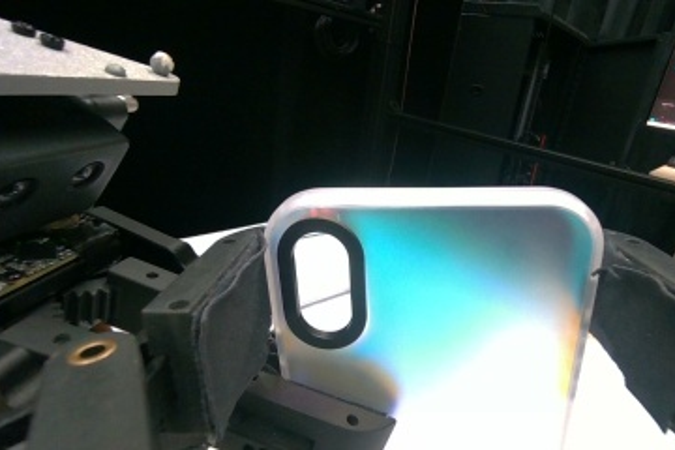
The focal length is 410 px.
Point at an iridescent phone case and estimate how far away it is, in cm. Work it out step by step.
Pixel: (452, 351)
Opposite edges: (274, 318), (587, 318)
Span in pixels = 587 − 274 = 313 px
Real span ≈ 6.5 cm
Distance = focal length × real span / span in pixels = 410 × 6.5 / 313 = 8.5 cm
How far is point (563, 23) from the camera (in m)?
1.571
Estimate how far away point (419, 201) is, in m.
0.078
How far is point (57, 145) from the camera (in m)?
0.104
